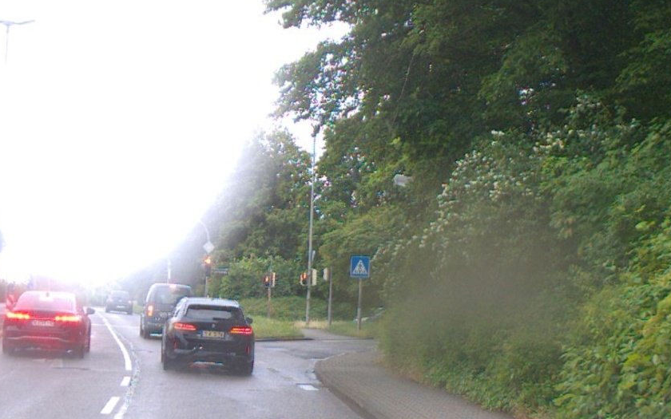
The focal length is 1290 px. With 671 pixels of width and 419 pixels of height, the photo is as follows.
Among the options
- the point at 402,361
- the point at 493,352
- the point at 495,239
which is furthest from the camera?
the point at 402,361

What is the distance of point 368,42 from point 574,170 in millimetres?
7366

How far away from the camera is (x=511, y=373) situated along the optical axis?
16774 mm

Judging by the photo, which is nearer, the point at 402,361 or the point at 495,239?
the point at 495,239

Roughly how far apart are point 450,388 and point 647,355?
9.24m

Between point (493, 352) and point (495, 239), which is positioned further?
point (495, 239)

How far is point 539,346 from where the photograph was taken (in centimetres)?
1620

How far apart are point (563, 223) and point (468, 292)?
158 inches

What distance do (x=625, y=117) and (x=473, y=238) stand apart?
3.69 meters

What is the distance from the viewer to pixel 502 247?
20922 mm

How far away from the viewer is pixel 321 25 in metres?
28.0

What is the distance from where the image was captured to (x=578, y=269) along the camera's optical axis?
20321 mm

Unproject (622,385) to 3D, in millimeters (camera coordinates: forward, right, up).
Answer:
(12290, 2744, -1607)

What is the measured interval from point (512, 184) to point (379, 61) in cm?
780

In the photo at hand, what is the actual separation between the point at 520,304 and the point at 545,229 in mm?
1942

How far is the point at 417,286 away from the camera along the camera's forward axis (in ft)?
102

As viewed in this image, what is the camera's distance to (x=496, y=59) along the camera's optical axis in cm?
2791

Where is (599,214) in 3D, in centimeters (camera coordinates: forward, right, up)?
(1971, 401, -8)

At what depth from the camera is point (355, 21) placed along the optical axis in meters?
27.4

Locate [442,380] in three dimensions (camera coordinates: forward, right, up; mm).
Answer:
(21946, 1828, -2783)

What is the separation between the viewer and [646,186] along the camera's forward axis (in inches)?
741

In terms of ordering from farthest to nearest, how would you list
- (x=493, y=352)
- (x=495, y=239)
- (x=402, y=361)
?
(x=402, y=361) > (x=495, y=239) > (x=493, y=352)
